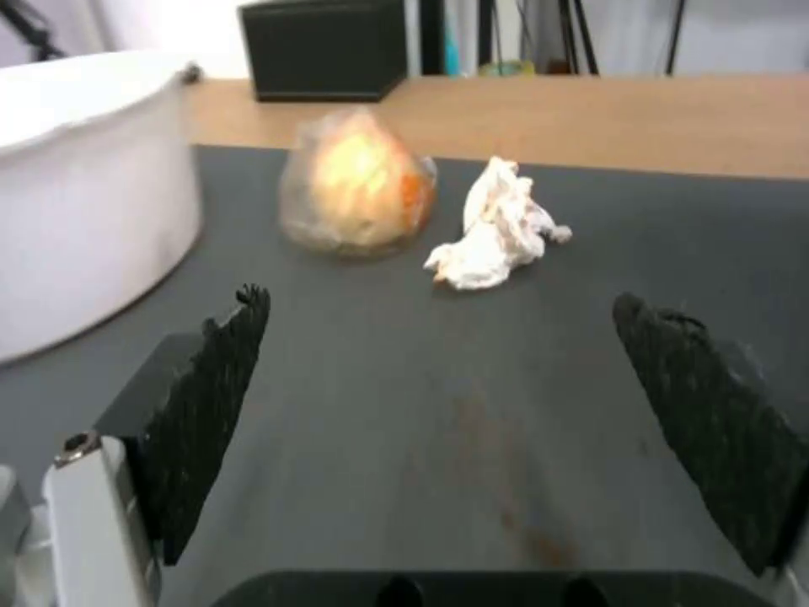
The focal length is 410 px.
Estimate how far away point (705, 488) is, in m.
0.088
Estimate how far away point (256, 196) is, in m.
0.354
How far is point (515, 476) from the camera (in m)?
0.161
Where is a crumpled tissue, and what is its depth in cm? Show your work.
Pixel: (493, 228)
Edges: (434, 273), (531, 198)
Apparent size = sqrt((531 - 434)^2 + (273 - 198)^2) = 123 px
Physical size ≈ 6.7 cm
Distance = focal length * physical size / apparent size = 410 * 6.7 / 123 = 22.3 cm
